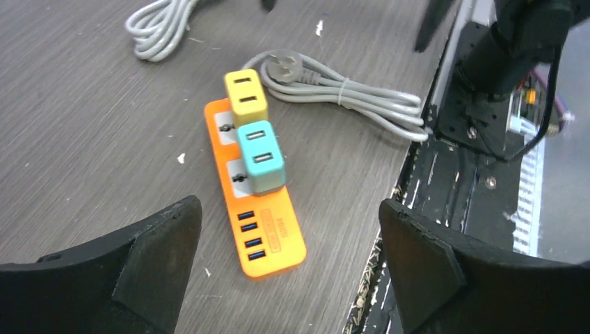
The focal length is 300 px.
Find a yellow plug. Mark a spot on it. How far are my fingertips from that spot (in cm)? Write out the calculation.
Where the fingertips would meet: at (289, 205), depth ≈ 14.9 cm
Yellow plug: at (244, 90), depth ≈ 22.3 cm
Ahead = object depth - fingertip depth = 22.3 - 14.9 = 7.4 cm
Right of the fingertips ≈ -3.5 cm
Down from the fingertips ≈ -7.6 cm
Distance = √(ahead² + right² + down²) = √(7.4² + (-3.5)² + (-7.6)²) = 11.2 cm
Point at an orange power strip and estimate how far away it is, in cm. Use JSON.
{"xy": [263, 218], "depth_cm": 22.9}
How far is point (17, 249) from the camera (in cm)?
23.0
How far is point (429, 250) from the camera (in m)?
0.094
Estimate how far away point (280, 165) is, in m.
0.201
